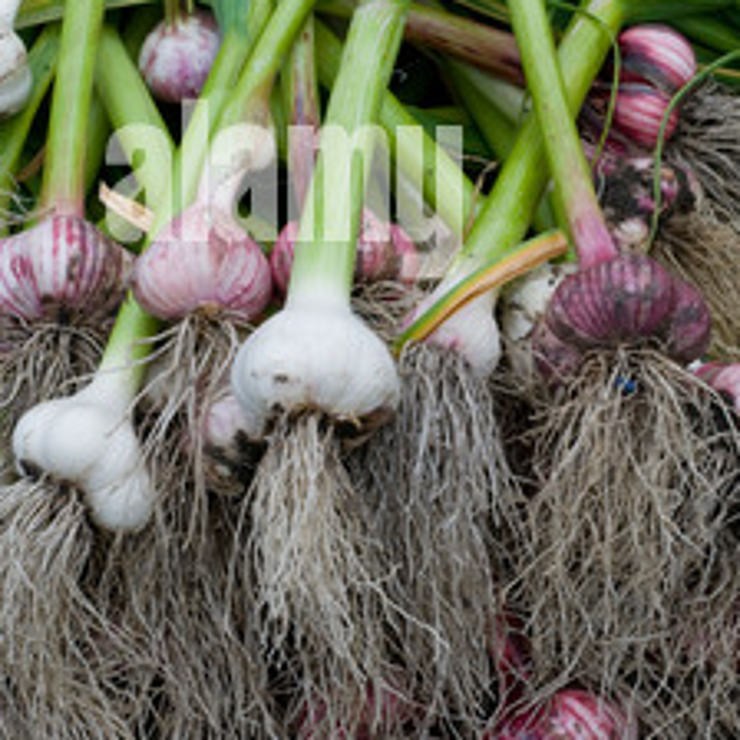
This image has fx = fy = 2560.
[INFO] width across the garlic bulb near [315, 365] (centimeters): 4.8
[INFO] longest extent of the purple-striped garlic bulb near [209, 242] (centimeters): 6.6
[INFO] the garlic bulb near [315, 365] camera distance (centimeters): 76.8
[INFO] the purple-striped garlic bulb near [209, 242] distance from viewpoint (centimeters): 81.2
